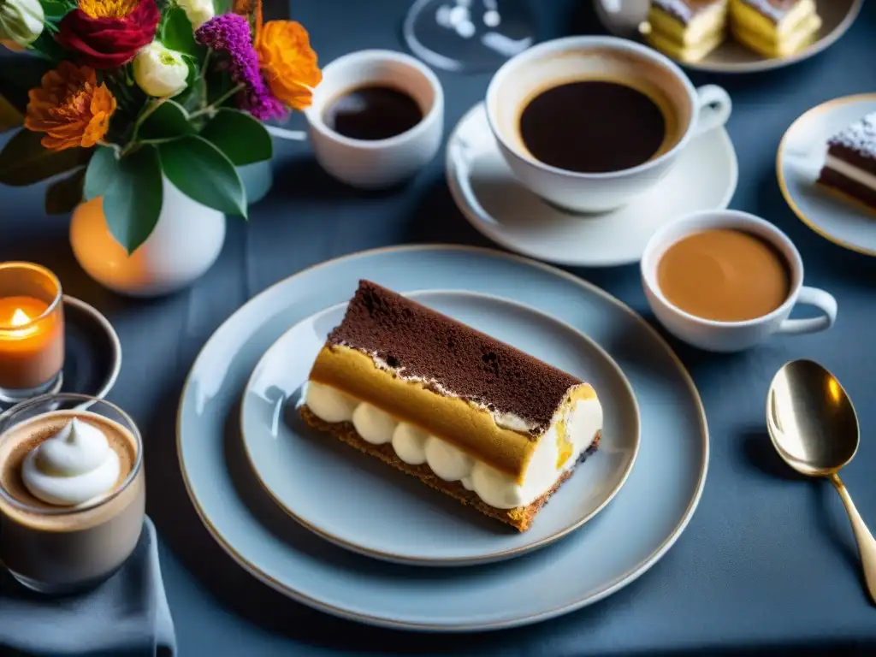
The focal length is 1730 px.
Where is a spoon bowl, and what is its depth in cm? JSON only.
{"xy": [811, 418], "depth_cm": 82.2}
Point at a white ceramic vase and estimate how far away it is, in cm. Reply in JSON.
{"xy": [157, 253], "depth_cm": 85.5}
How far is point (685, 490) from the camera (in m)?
0.787
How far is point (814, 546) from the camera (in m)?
0.783
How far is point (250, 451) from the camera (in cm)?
80.2
